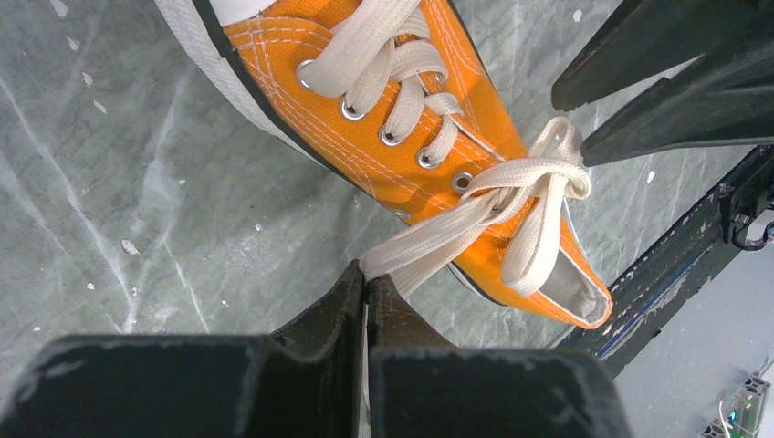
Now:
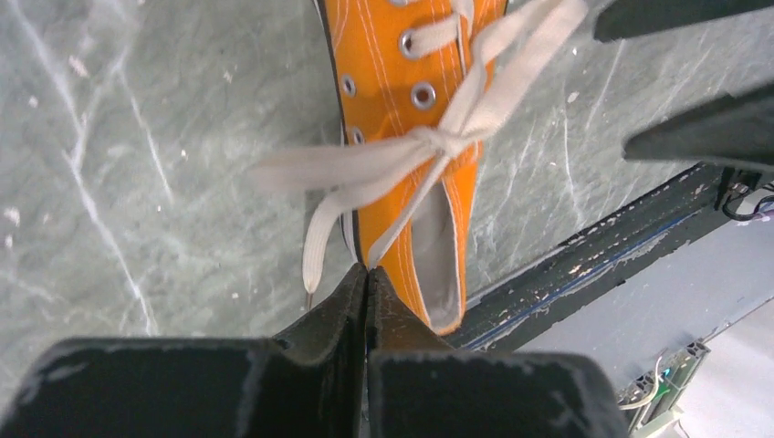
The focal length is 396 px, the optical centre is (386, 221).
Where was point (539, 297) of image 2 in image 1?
hidden
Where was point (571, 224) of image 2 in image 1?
hidden
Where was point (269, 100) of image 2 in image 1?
[297, 239]
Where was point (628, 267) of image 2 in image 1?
[659, 316]
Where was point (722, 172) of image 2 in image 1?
[719, 207]
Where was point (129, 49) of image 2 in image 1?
[172, 223]
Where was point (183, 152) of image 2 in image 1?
[223, 302]
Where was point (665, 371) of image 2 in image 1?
[731, 416]
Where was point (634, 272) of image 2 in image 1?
[667, 319]
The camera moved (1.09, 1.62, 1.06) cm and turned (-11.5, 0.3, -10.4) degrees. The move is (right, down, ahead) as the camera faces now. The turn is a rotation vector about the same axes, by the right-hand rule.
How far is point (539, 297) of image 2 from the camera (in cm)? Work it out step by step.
In image 1: hidden, so can't triangulate
Estimated depth ≈ 36.6 cm
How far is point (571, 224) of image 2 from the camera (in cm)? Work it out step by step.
In image 1: hidden, so can't triangulate
Estimated depth ≈ 32.1 cm
